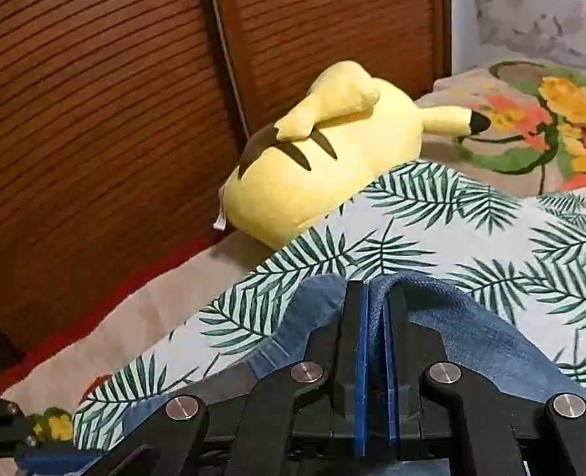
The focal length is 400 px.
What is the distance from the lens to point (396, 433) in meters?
0.071

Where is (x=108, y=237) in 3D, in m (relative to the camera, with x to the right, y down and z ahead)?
(-0.358, 0.007, 0.745)

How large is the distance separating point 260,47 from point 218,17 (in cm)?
11.6

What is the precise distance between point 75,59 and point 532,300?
0.685m

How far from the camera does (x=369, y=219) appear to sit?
37.9cm

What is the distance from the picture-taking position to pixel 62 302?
28.56 inches

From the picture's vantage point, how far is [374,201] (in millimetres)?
395

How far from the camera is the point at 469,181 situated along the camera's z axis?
0.386 metres

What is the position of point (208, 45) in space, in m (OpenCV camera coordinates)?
(-0.168, -0.344, 0.693)

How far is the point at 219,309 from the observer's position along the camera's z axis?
1.109ft

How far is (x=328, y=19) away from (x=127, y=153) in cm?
50.3

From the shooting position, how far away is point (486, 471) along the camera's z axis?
2.14 inches

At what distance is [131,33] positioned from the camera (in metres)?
0.591

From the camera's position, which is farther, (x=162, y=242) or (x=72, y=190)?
(x=162, y=242)

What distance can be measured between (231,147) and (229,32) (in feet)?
0.805

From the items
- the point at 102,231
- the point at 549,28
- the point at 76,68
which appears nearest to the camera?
the point at 76,68

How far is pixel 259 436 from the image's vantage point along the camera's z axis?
0.228 feet

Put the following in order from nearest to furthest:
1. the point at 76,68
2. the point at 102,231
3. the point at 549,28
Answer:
1. the point at 76,68
2. the point at 102,231
3. the point at 549,28

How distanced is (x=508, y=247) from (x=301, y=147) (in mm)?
356

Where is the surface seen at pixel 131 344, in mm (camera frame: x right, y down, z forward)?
(-264, 173, 617)

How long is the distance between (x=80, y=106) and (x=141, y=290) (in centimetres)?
32.7

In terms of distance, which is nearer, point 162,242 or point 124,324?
point 124,324

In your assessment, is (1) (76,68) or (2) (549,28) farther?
(2) (549,28)
